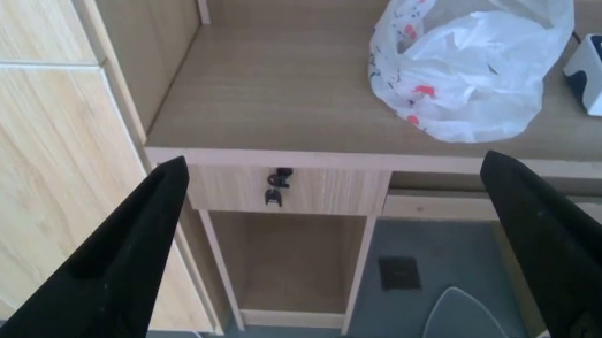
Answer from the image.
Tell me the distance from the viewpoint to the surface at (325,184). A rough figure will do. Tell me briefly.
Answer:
The surface at (325,184) sits 50 cm from the camera.
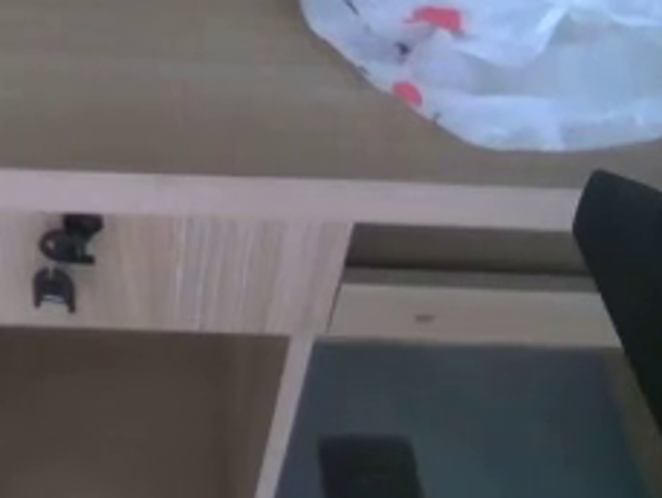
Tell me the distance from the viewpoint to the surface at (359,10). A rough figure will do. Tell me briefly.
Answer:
The surface at (359,10) sits 48 cm from the camera.
